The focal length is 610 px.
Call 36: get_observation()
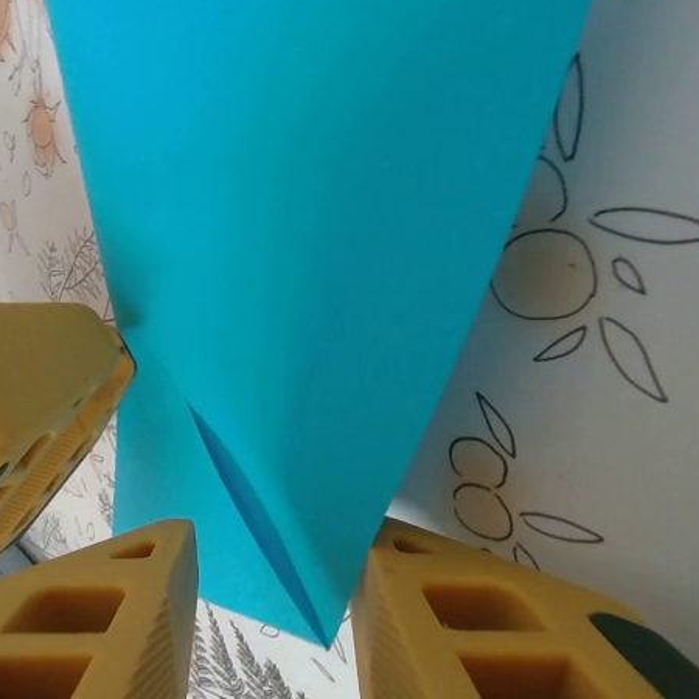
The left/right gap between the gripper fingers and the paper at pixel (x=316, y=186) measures 6 mm to the right.
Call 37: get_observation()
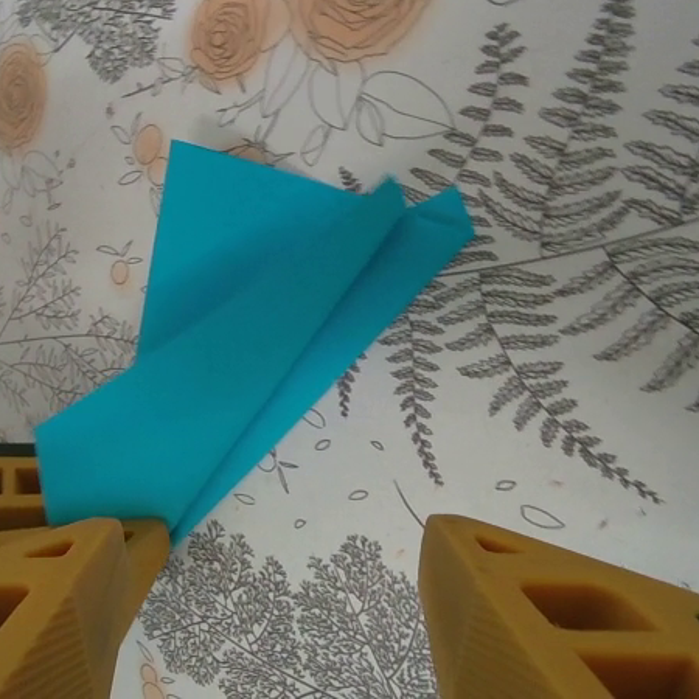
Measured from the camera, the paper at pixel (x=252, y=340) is 146 mm away.
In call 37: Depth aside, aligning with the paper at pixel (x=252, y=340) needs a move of 5 mm to the left and 4 mm up.
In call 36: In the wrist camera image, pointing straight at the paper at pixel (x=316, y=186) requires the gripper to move up.
